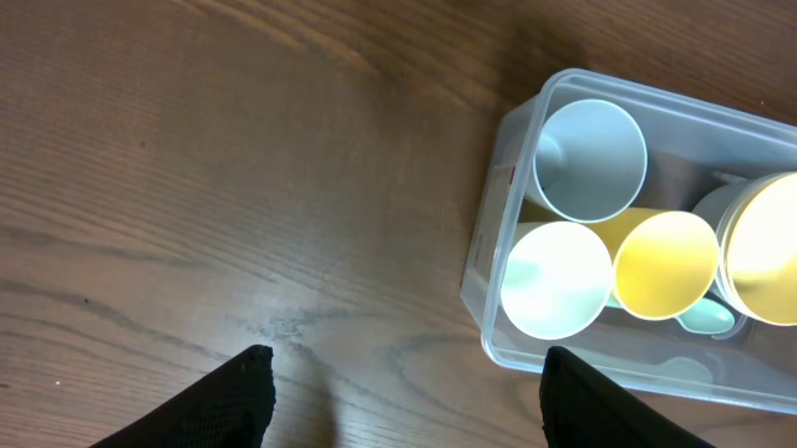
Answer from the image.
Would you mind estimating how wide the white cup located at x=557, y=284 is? 6.8 centimetres
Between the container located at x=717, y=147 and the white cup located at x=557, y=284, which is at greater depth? The container
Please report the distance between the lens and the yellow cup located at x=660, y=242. 27.7 centimetres
